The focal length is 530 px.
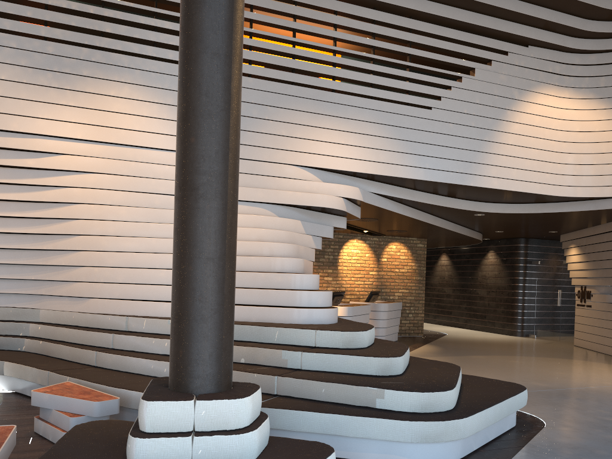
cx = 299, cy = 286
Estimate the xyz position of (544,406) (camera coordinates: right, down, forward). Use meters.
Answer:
(2.82, 1.38, 6.07)

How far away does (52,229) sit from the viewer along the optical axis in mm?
6097

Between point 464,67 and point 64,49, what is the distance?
562 centimetres

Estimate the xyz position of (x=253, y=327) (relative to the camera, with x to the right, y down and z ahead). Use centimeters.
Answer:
(-46, 41, 519)

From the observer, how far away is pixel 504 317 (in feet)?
48.5

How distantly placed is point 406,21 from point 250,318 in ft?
16.5

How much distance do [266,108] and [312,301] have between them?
2783mm

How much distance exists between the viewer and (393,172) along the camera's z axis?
24.7 feet

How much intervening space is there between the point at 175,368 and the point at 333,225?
16.6 ft

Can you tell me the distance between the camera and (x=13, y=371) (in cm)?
571

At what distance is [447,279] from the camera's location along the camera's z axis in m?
17.1

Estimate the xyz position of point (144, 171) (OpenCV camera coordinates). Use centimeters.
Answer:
(-184, -137, 626)

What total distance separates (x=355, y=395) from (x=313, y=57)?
4832 mm

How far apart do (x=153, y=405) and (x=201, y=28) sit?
210cm

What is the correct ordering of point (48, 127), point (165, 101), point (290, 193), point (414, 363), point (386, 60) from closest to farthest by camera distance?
1. point (414, 363)
2. point (48, 127)
3. point (165, 101)
4. point (290, 193)
5. point (386, 60)

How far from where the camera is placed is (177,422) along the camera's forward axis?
2.80m

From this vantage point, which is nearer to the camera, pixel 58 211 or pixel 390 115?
pixel 58 211

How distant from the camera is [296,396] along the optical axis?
174 inches

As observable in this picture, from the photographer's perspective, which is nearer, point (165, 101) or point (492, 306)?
point (165, 101)

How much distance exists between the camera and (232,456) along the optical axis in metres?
2.83

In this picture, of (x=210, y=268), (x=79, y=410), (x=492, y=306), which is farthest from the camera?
(x=492, y=306)

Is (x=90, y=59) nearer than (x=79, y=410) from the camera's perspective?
No

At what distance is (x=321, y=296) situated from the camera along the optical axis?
5.67 metres
